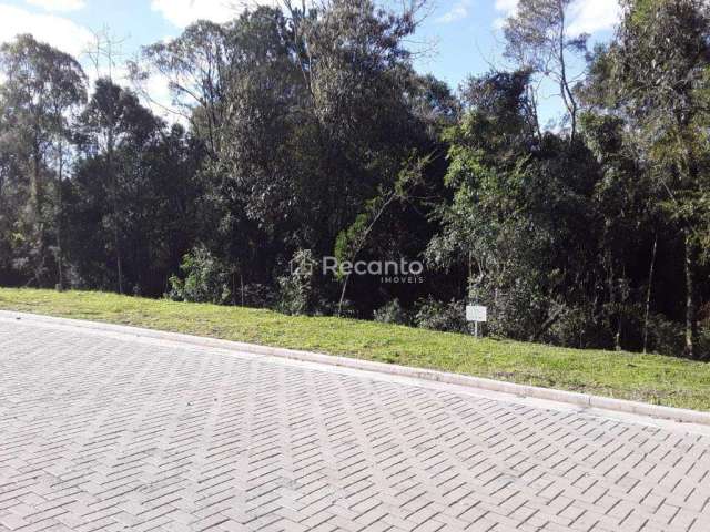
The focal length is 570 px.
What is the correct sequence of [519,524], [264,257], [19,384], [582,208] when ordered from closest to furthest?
[519,524] < [19,384] < [582,208] < [264,257]

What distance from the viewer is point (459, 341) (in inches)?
417

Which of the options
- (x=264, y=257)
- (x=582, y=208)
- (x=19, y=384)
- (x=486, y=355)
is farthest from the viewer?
(x=264, y=257)

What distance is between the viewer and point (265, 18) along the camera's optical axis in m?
20.4

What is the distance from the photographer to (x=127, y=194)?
1005 inches

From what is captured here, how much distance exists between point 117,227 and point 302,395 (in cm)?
2145

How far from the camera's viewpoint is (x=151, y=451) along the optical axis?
16.1ft

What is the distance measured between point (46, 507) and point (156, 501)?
707 millimetres

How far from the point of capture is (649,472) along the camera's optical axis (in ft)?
15.2

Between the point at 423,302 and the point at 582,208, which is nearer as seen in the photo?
the point at 582,208

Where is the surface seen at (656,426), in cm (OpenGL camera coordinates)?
(312, -166, -592)

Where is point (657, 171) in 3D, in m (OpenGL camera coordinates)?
(6.65, 2.09, -12.59)

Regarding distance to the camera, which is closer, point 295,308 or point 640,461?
point 640,461

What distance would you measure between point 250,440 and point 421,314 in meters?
10.4

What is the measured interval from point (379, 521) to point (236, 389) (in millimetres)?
3857

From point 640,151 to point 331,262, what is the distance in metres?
8.68

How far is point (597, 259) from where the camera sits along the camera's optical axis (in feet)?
49.9

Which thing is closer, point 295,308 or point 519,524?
point 519,524

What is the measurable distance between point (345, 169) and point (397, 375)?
9539 millimetres

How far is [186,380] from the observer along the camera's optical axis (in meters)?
7.62

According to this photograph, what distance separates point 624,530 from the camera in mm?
3650

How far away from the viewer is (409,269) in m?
17.6

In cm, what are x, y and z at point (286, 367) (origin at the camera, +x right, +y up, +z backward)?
(-103, -154, -868)
